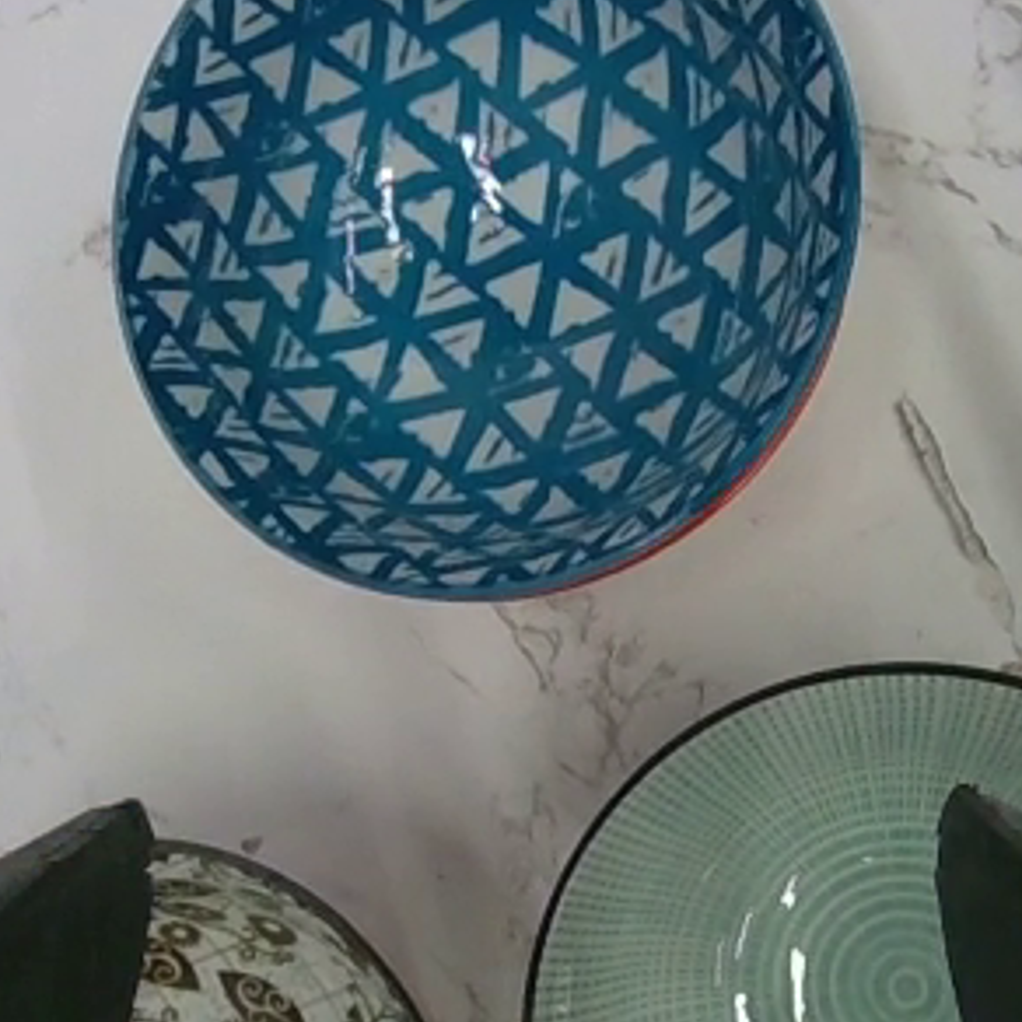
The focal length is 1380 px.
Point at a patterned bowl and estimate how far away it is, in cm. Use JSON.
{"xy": [491, 183], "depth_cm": 25.3}
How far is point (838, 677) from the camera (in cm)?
20.3
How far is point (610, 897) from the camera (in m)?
0.21
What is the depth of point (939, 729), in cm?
20.9
